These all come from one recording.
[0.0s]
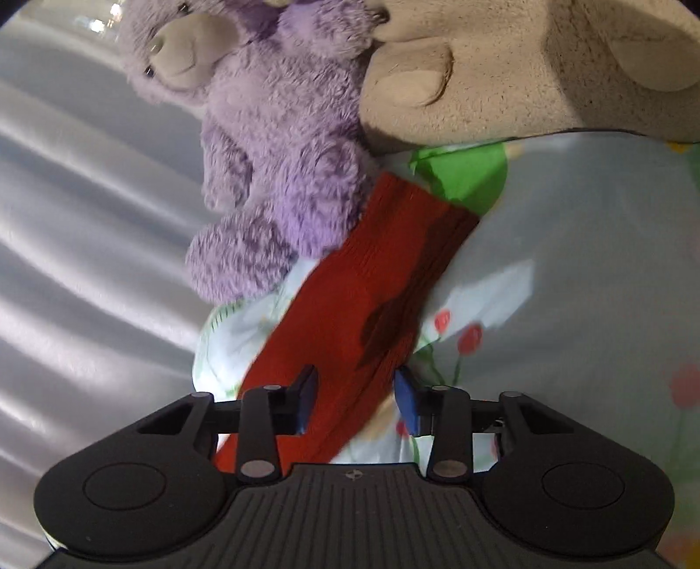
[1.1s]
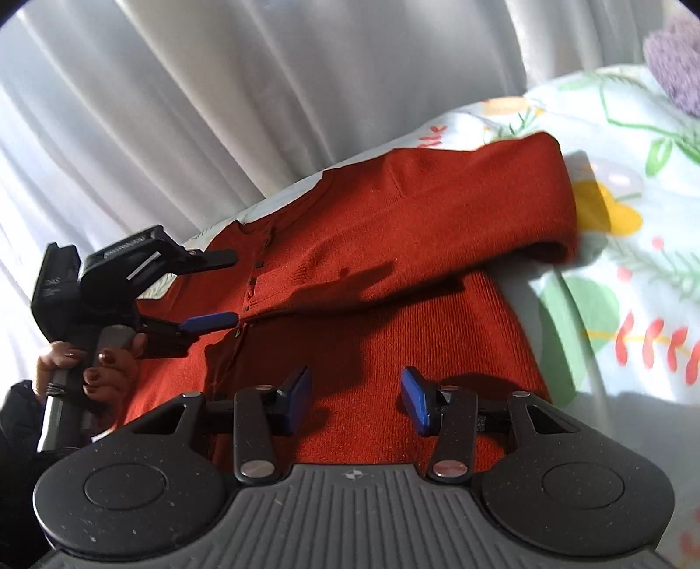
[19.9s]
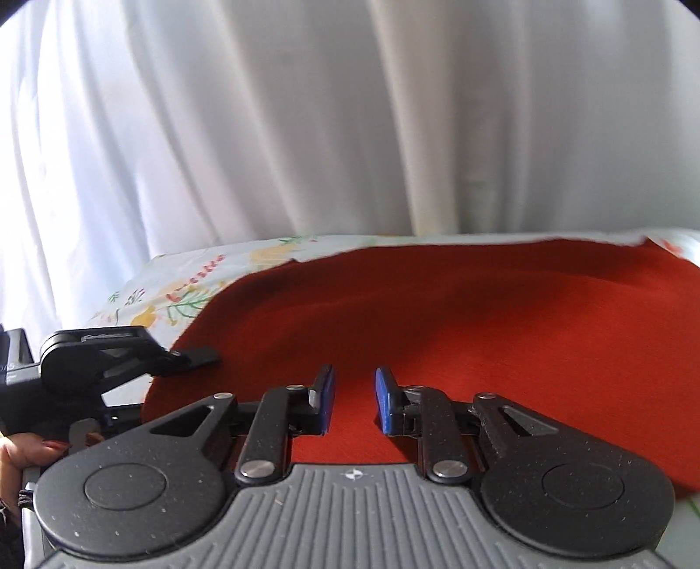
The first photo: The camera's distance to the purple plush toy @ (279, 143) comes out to 23 centimetres.
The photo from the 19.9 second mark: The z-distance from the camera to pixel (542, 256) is 27 centimetres.
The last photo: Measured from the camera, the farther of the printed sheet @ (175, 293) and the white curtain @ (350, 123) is the printed sheet.
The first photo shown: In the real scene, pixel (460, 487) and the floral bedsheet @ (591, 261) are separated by 10 centimetres, point to point.
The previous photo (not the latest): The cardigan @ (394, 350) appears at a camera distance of 17 centimetres.
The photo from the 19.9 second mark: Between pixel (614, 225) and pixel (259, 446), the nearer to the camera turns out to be pixel (259, 446).
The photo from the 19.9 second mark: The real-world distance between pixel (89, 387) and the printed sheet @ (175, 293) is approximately 30 centimetres.
